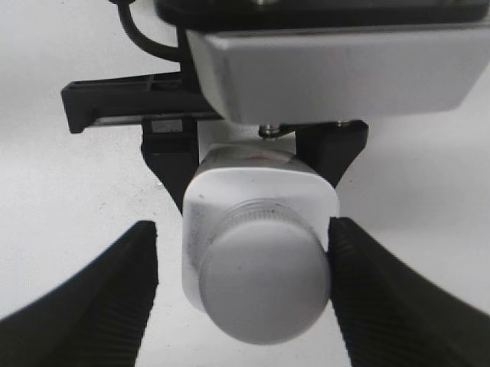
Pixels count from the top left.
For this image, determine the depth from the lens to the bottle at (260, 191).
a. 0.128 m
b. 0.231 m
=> a. 0.128 m
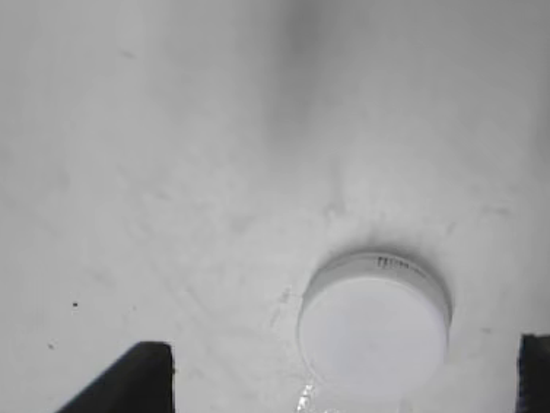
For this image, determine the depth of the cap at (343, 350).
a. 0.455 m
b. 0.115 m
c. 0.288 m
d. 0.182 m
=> d. 0.182 m
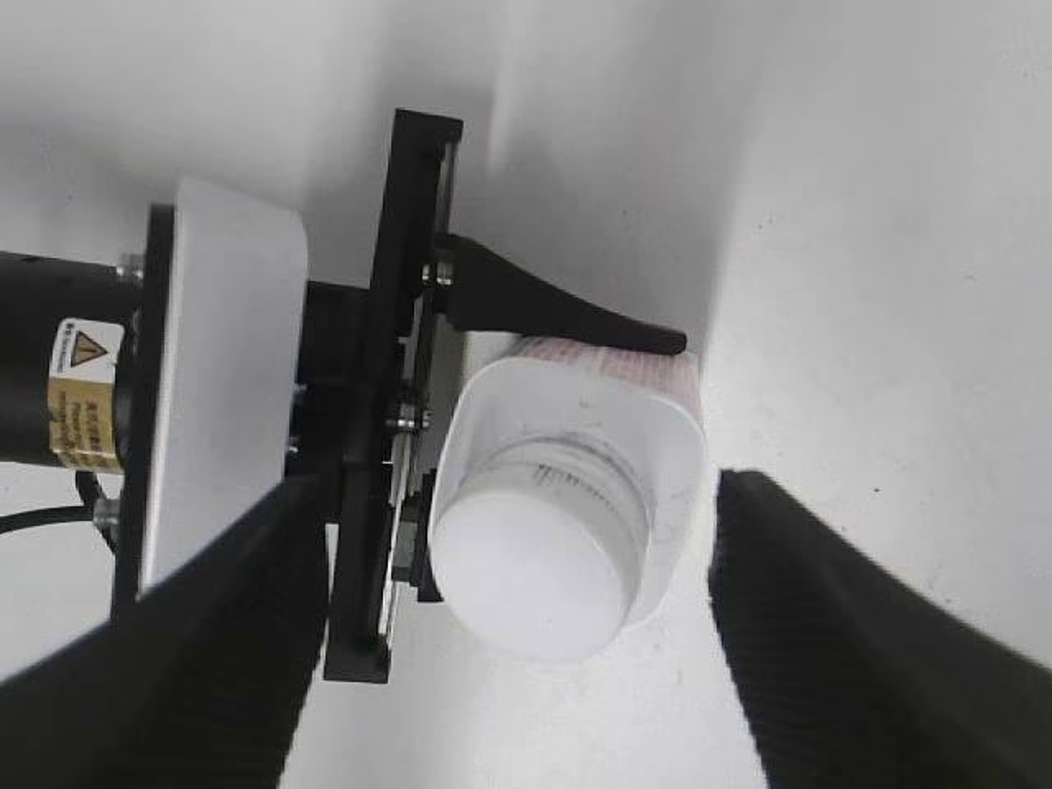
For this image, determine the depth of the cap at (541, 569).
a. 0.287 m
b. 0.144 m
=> b. 0.144 m
